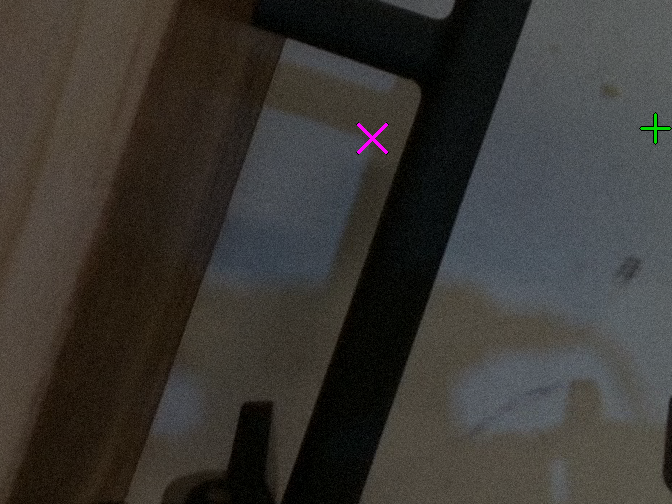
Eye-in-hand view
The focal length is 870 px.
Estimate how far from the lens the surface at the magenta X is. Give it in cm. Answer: 25.4 cm
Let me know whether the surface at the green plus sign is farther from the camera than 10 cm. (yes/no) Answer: yes
